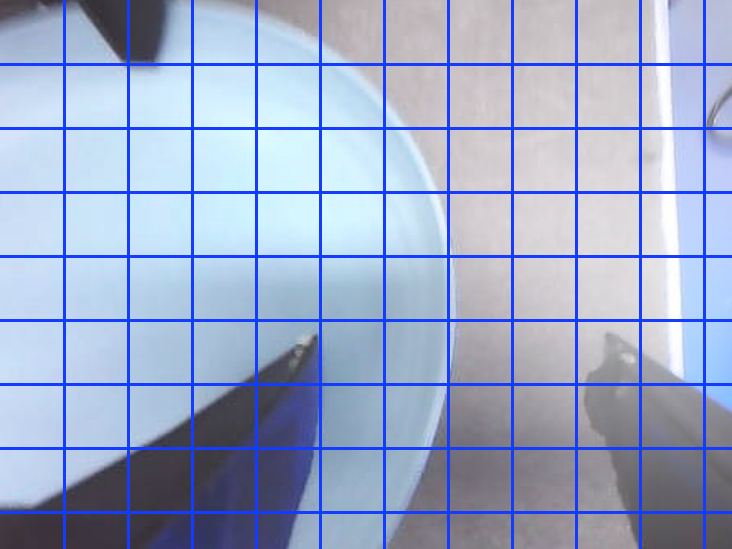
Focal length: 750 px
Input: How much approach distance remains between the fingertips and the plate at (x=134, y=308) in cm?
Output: 7.6 centimetres.
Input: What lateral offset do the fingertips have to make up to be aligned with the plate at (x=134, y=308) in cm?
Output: Left: 9.3 centimetres.
